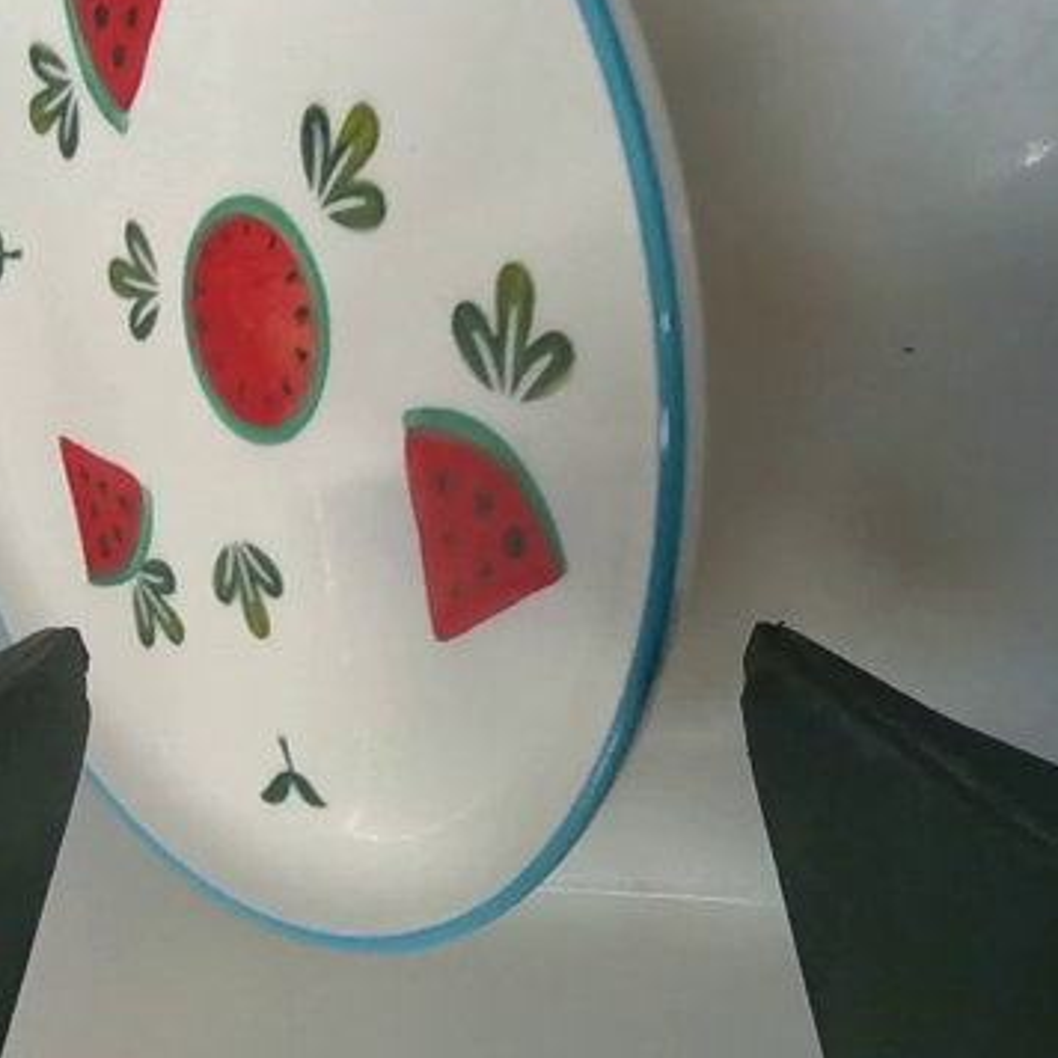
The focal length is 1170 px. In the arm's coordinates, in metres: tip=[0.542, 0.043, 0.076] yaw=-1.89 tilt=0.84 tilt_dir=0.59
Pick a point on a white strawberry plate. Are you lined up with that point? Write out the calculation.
White strawberry plate: pixel (289, 206)
Where the gripper would land if lowered straight down: (516, 596)
Offset right in the picture ≈ -0.050 m
Offset up in the picture ≈ 0.048 m
Picture right, in the arm's axes = (cos(yaw), sin(yaw)) = (cos(-1.89), sin(-1.89)) = (-0.314, -0.949)
Picture up, in the arm's axes = (-sin(yaw), cos(yaw)) = (0.949, -0.314)
Move = offset right · picture right + offset up · picture up = -0.050 · (-0.314, -0.949) + 0.048 · (0.949, -0.314) = (0.061, 0.032) m
New position = tip + move = (0.542, 0.043) + (0.061, 0.032) = (0.603, 0.075) m
Length of the move = √(0.061² + 0.032²) = 0.069 m
Lined up (within 0.02 m)? 0.069 ≥ 0.02, so no
